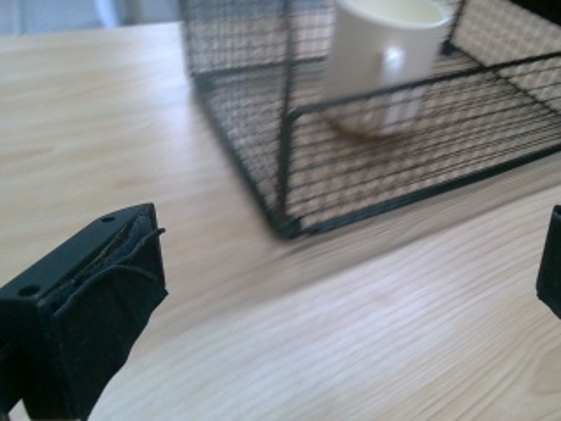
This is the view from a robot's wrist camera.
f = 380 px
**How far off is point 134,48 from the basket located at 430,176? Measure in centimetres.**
It's about 31.6 cm.

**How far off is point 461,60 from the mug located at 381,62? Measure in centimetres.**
It's about 24.5 cm.

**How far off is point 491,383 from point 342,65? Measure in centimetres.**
It's about 22.8 cm.

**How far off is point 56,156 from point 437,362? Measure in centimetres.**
It's about 28.4 cm.

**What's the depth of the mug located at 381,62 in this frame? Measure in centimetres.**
That's 25.6 cm.

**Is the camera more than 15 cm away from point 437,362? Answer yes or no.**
yes

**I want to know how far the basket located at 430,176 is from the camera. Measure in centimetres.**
The camera is 29.1 cm from the basket located at 430,176.

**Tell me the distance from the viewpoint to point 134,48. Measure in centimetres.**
Around 39.5 cm.

